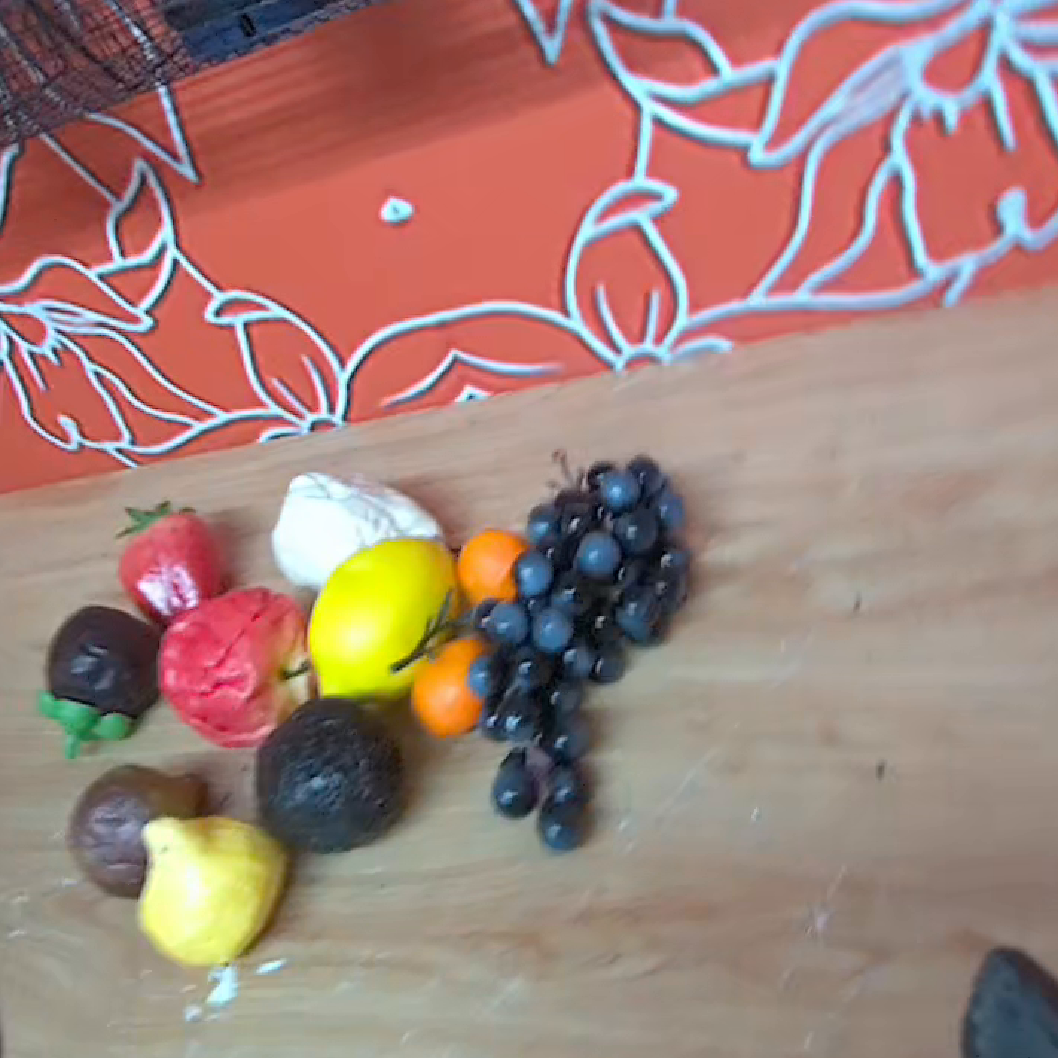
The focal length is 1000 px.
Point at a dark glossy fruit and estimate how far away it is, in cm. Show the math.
Location: (334, 792)
Edge pixels: (256, 775), (402, 775)
Span in pixels = 402 − 256 = 146 px
Actual span ≈ 6.0 cm
Depth = focal length × actual span / span in pixels = 1000 × 6.0 / 146 = 41.1 cm
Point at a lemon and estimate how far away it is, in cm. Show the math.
Location: (393, 588)
Edge pixels: (310, 617), (445, 617)
Span in pixels = 445 − 310 = 135 px
Actual span ≈ 6.4 cm
Depth = focal length × actual span / span in pixels = 1000 × 6.4 / 135 = 47.4 cm
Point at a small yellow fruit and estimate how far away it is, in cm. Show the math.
Location: (215, 860)
Edge pixels: (144, 889), (279, 895)
Span in pixels = √((279 − 144)² + (895 − 889)²) = 135 px
Actual span ≈ 5.3 cm
Depth = focal length × actual span / span in pixels = 1000 × 5.3 / 135 = 39.3 cm
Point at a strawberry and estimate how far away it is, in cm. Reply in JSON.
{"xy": [165, 539], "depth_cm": 58.8}
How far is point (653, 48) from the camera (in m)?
0.513
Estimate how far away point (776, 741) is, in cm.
39.3
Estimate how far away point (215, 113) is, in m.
0.592
